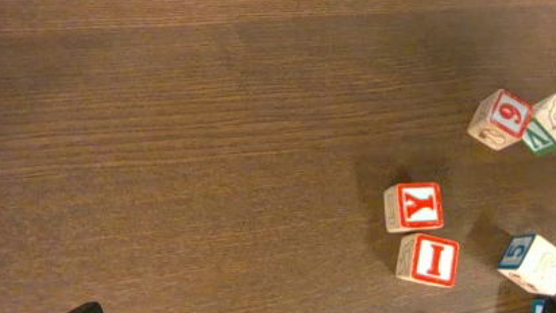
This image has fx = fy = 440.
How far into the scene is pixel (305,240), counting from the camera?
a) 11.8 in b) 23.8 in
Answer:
a) 11.8 in
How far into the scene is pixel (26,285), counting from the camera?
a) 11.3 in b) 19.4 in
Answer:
a) 11.3 in
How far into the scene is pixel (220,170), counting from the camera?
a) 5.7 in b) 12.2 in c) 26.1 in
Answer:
b) 12.2 in
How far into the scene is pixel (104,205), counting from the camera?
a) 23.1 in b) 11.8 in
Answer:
b) 11.8 in
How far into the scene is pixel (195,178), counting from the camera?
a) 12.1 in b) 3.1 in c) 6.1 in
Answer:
a) 12.1 in
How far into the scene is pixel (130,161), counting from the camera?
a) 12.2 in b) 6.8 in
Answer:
a) 12.2 in
